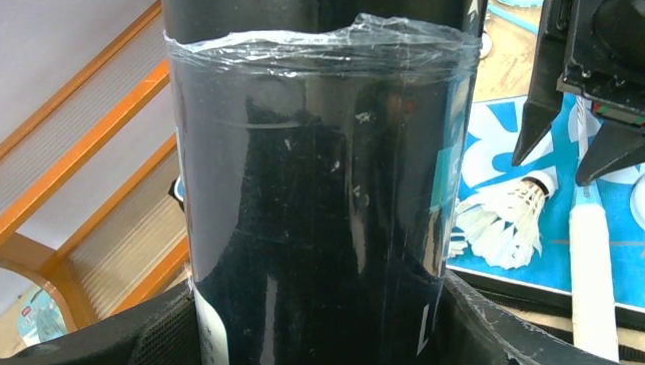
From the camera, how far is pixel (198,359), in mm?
Maybe 120mm.
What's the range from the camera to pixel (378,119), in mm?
77mm from the camera.
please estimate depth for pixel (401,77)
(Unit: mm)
Its depth is about 76mm.
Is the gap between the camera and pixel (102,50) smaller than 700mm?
Yes.
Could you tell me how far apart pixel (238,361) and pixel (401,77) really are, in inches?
roughly 2.8in
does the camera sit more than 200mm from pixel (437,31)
No.
